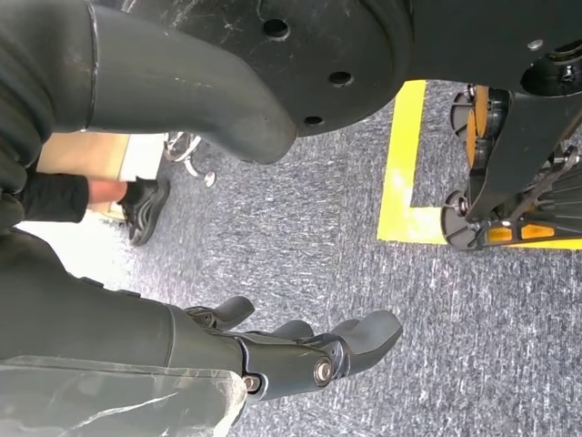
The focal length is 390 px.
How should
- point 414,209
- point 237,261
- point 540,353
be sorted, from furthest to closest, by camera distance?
point 237,261 > point 414,209 > point 540,353

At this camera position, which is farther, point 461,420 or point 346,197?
point 346,197

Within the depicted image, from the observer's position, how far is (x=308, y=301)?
84.6 cm

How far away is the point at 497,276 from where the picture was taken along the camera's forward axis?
58.3 centimetres

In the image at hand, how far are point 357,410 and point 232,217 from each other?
64.1 centimetres

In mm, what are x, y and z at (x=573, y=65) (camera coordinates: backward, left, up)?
(-230, -168, 91)

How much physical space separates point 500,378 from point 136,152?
4.291ft

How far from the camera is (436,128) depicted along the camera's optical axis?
2.392ft

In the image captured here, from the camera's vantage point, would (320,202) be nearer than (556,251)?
No

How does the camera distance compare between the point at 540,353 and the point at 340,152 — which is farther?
the point at 340,152

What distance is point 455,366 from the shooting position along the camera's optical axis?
59.2 cm

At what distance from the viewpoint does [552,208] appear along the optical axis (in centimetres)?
52.6

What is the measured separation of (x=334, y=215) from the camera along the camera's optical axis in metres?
0.861

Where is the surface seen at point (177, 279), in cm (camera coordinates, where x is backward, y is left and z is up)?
(-128.0, 37.0, -20.1)

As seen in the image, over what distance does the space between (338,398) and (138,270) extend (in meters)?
1.047

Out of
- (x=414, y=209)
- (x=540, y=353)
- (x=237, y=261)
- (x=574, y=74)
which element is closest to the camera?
(x=574, y=74)

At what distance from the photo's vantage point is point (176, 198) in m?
1.439

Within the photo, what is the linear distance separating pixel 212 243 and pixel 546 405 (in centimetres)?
90.6

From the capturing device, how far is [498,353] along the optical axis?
55.3cm

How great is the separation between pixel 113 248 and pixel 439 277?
58.52 inches

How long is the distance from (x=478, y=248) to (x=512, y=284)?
0.225 ft

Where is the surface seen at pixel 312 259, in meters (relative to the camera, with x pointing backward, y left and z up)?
(-0.870, -0.048, -0.092)

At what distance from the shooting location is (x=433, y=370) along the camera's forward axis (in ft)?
2.014
